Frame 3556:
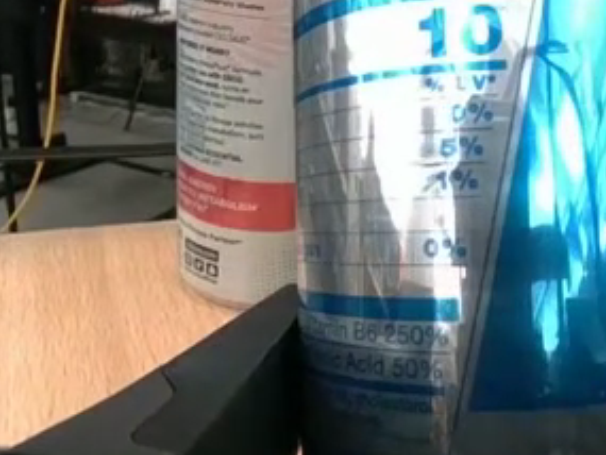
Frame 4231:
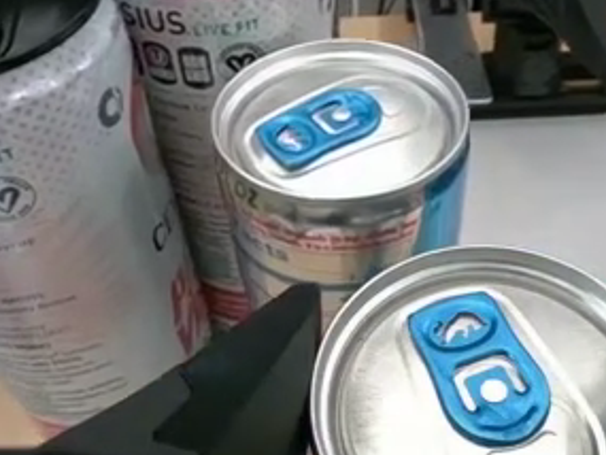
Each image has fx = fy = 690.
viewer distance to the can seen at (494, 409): 8.8 cm
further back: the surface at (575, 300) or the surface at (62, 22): The surface at (62, 22)
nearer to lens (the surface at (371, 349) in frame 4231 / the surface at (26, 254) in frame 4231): The surface at (371, 349) in frame 4231
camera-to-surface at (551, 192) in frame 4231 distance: 50.1 cm
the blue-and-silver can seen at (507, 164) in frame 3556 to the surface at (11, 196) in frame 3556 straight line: 277.0 cm
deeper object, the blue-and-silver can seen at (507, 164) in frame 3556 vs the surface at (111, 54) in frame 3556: The surface at (111, 54) in frame 3556
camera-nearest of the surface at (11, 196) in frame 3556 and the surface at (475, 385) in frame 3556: The surface at (475, 385) in frame 3556
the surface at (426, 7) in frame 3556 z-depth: 7.2 cm
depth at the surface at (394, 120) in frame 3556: 7.5 cm
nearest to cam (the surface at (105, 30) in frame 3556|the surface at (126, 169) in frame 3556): The surface at (105, 30) in frame 3556
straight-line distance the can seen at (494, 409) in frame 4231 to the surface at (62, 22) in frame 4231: 10.0 cm
